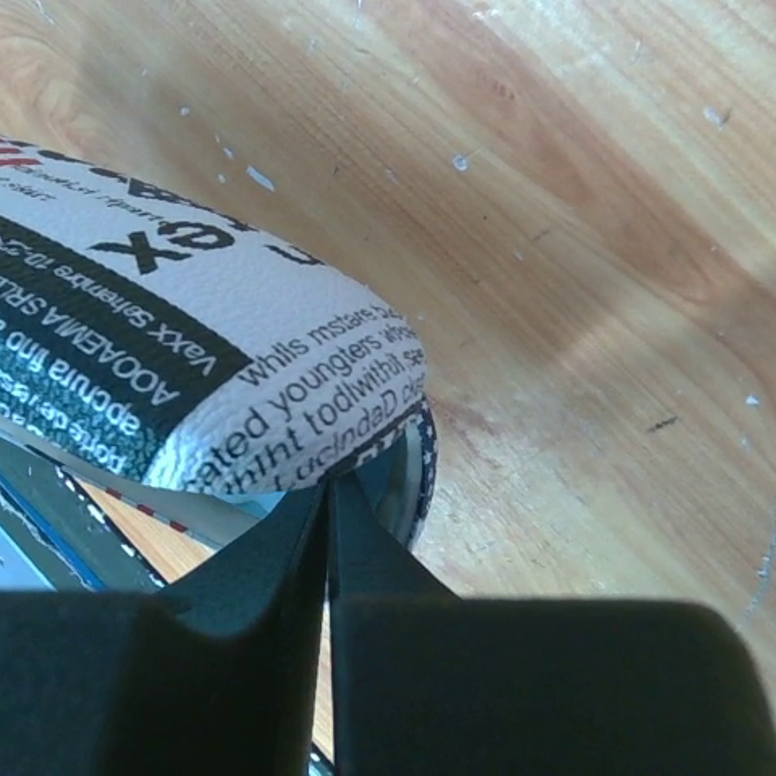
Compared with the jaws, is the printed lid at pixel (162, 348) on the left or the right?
Left, judging by the image.
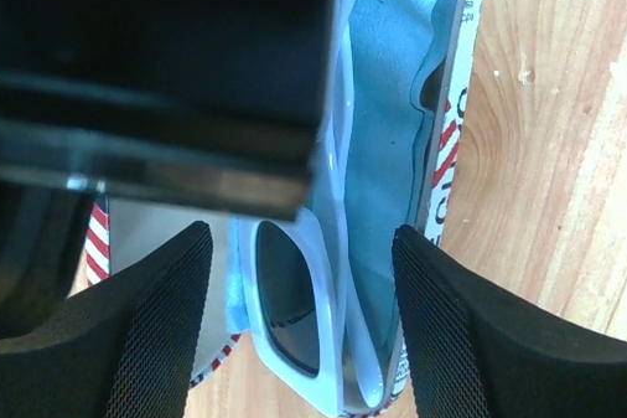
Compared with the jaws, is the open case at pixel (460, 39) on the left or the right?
Right, judging by the image.
